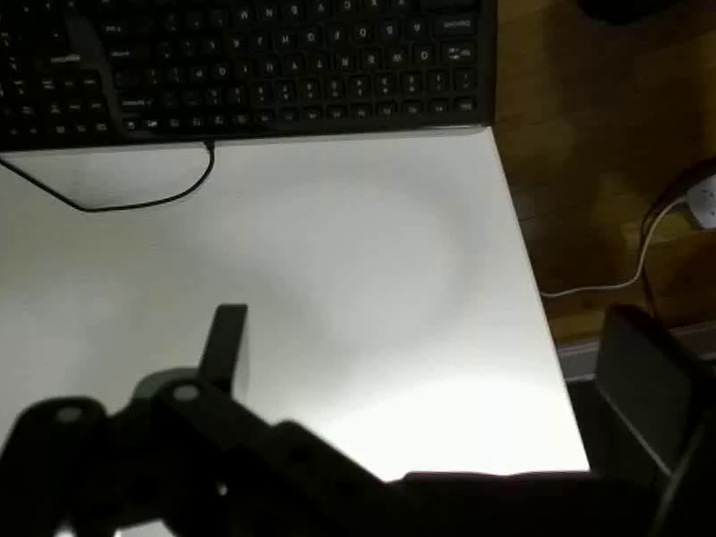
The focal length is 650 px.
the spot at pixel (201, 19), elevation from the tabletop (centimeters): 2
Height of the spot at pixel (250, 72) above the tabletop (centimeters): 2
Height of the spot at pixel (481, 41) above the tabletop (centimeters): 2
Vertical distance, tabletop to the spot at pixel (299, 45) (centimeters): 2
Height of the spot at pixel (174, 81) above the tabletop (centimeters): 2
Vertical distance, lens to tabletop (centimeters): 49
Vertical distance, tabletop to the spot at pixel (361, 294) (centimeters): 0
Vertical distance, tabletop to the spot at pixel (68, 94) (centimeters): 2
